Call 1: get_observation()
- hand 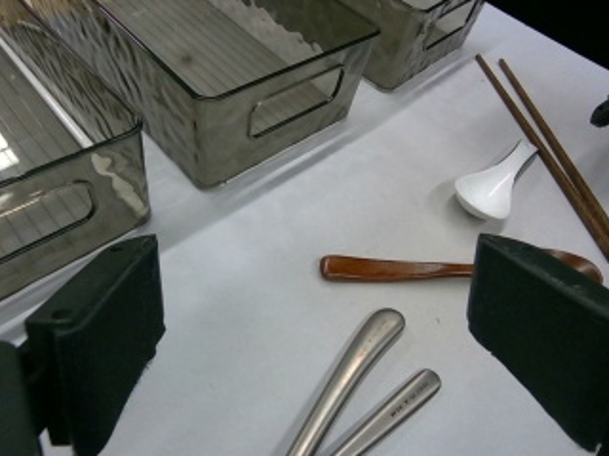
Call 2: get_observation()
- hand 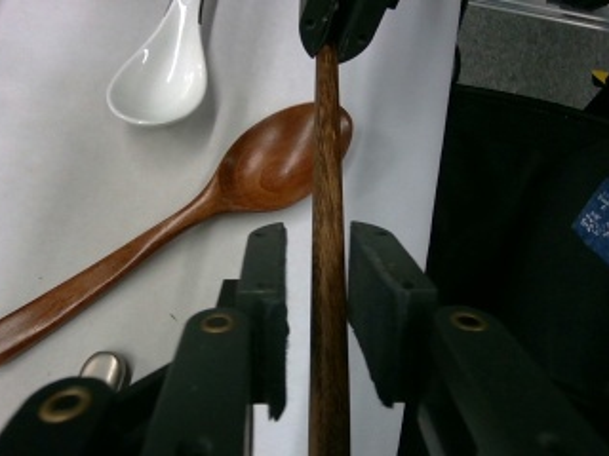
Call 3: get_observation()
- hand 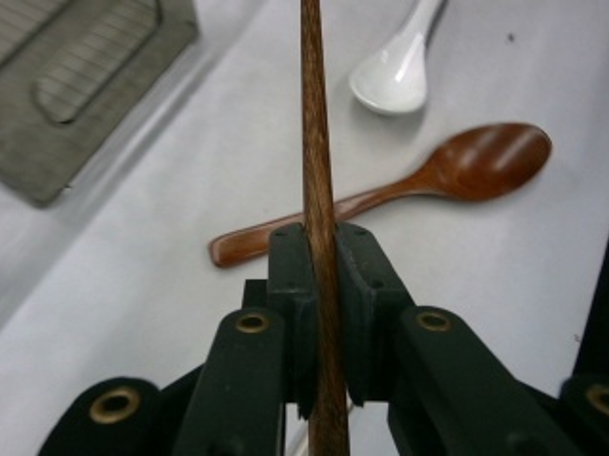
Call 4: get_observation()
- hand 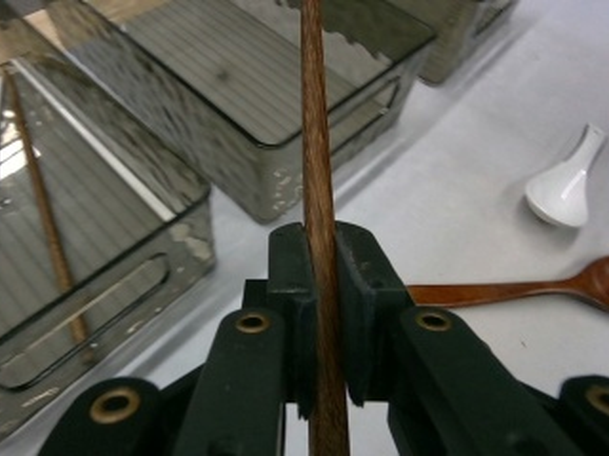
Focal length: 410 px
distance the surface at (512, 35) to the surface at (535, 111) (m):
0.103
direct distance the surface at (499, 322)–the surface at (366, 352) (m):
0.207
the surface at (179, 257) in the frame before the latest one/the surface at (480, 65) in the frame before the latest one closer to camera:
surface at (179, 257) in the frame before the latest one
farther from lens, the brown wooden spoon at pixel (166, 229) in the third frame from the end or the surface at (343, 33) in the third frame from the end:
brown wooden spoon at pixel (166, 229) in the third frame from the end
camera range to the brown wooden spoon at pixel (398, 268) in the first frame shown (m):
0.262
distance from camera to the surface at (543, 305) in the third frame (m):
0.203
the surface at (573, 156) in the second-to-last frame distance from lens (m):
0.238
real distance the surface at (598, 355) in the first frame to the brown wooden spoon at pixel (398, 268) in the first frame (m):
0.194
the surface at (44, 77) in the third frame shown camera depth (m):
0.168
